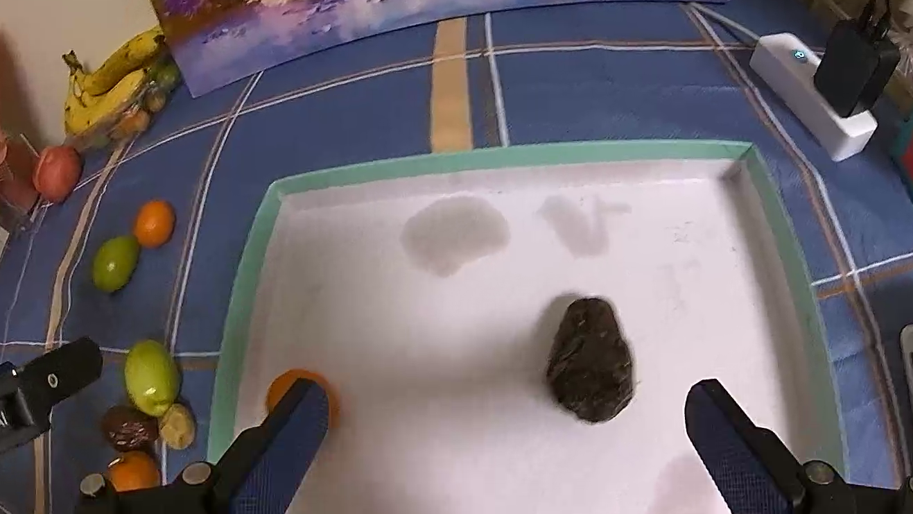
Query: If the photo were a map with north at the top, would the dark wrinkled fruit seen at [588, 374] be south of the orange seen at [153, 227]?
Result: yes
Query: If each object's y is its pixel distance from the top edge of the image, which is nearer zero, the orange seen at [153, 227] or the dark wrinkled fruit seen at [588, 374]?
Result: the orange
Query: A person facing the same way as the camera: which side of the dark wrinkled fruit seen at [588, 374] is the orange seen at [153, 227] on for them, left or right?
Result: left
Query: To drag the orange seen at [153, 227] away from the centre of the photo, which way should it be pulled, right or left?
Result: left
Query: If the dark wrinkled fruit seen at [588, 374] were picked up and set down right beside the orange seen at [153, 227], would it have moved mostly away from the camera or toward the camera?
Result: away from the camera
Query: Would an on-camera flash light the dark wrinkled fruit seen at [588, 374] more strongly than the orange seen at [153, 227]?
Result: yes
